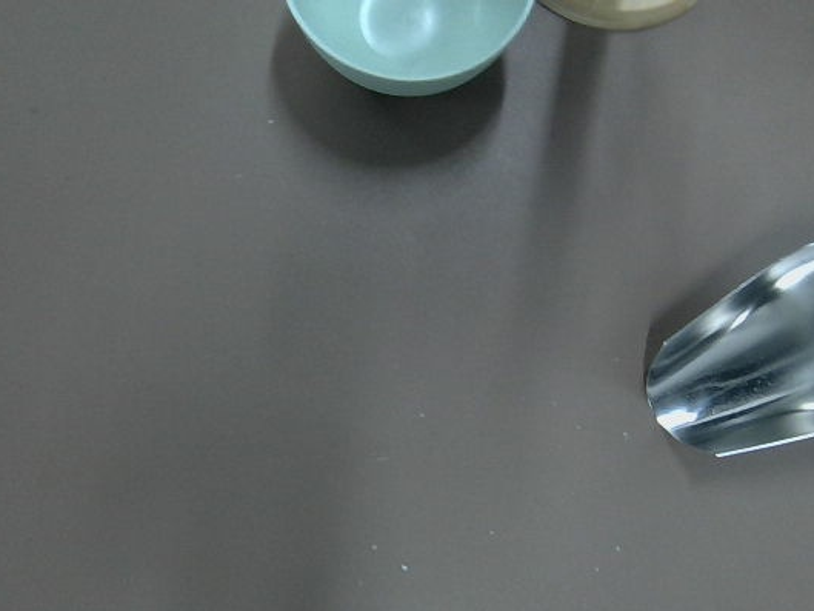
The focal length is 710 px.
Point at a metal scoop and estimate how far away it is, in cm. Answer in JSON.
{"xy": [807, 353], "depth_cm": 37.8}
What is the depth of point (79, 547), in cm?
37.3
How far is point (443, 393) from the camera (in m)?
0.391
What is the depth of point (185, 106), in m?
0.400
